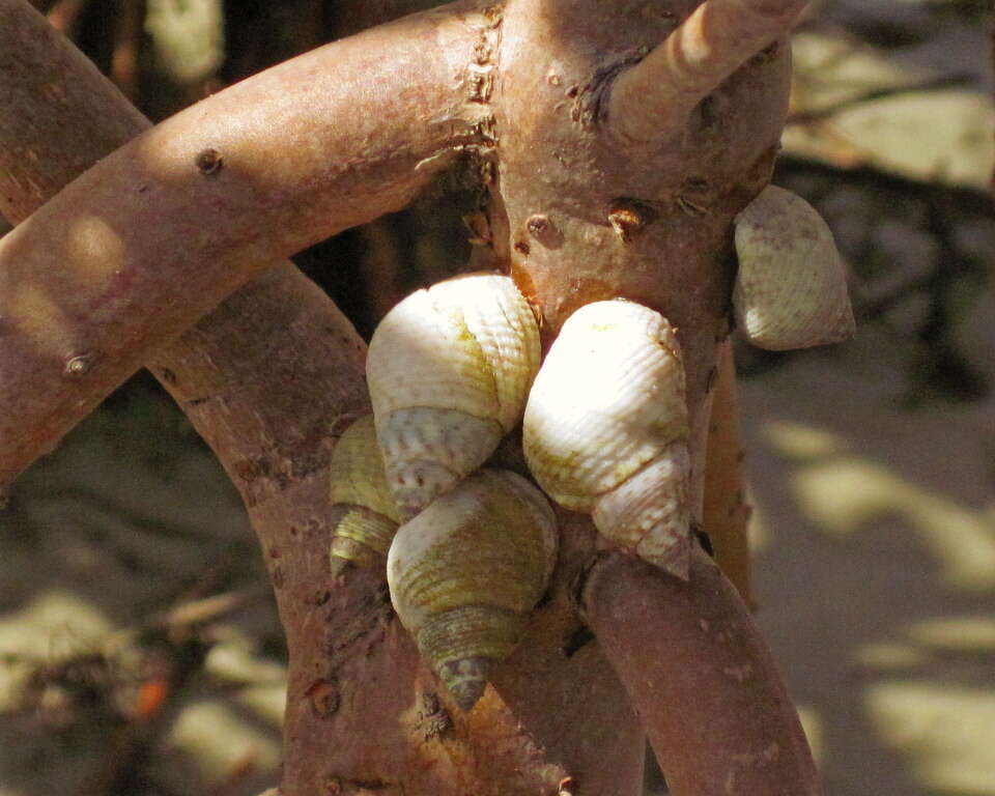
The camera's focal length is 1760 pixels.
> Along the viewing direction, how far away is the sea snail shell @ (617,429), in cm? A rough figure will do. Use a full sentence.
From where the picture was taken, the sea snail shell @ (617,429) is about 15 centimetres away.
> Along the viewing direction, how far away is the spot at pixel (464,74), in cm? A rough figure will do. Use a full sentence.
From where the picture was taken, the spot at pixel (464,74) is about 15 centimetres away.
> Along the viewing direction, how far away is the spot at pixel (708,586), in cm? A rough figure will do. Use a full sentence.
From where the picture was taken, the spot at pixel (708,586) is about 15 centimetres away.
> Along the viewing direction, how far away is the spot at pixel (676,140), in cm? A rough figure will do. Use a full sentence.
From where the picture was taken, the spot at pixel (676,140) is about 15 centimetres away.
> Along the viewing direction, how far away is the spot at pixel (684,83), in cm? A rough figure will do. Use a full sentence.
From where the picture was taken, the spot at pixel (684,83) is about 13 centimetres away.
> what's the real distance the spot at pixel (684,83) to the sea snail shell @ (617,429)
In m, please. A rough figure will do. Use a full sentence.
The distance from the spot at pixel (684,83) to the sea snail shell @ (617,429) is 0.03 metres.
